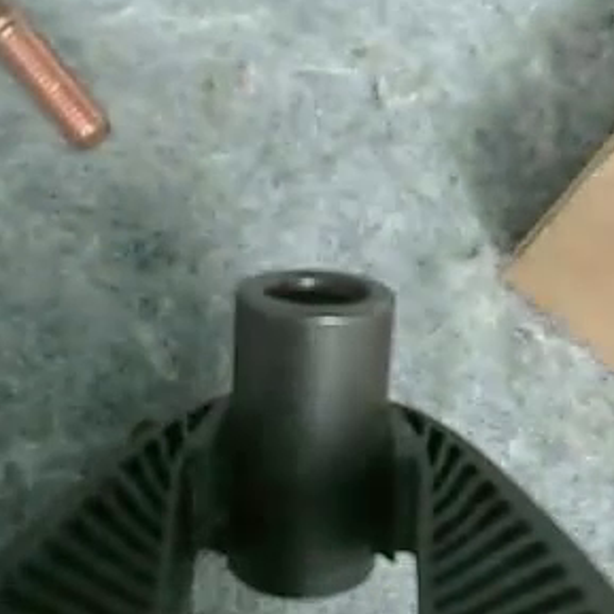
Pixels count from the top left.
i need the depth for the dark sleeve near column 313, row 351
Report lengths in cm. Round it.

11 cm.

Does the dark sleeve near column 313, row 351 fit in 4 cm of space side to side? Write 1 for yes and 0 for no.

1

